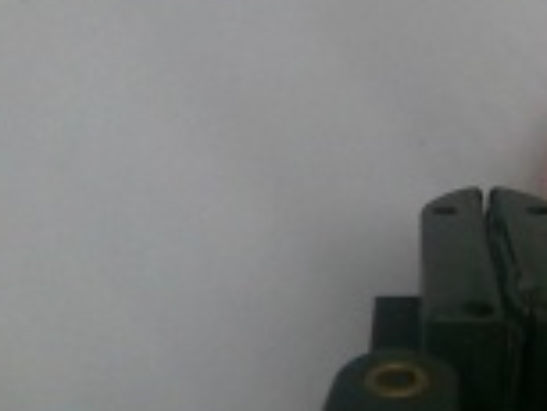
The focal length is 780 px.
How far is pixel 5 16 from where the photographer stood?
0.127 metres

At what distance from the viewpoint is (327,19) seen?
12.5 centimetres

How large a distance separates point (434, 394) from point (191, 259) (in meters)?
0.057

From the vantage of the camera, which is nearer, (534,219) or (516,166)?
(534,219)

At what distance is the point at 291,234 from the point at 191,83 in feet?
0.092

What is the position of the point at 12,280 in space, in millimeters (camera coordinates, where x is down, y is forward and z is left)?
(10, 116, 35)

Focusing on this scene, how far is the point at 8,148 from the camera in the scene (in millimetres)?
121

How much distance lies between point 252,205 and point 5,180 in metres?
0.035

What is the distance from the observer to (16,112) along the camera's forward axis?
12.2 centimetres

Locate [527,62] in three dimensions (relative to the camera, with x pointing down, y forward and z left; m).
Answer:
(-0.023, 0.122, -0.041)

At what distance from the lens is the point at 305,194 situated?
0.384 feet

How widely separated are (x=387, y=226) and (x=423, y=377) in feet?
0.161

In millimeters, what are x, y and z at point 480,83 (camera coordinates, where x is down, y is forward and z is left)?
(-20, 121, -33)

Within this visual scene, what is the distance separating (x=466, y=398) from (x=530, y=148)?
58mm

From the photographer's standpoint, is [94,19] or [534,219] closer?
[534,219]

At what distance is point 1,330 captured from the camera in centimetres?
11.4

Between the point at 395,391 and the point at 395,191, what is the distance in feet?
0.178

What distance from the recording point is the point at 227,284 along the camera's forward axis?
114mm

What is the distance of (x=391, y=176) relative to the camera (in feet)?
0.385

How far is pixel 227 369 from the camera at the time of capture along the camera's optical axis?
0.363ft

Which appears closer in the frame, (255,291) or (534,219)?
(534,219)
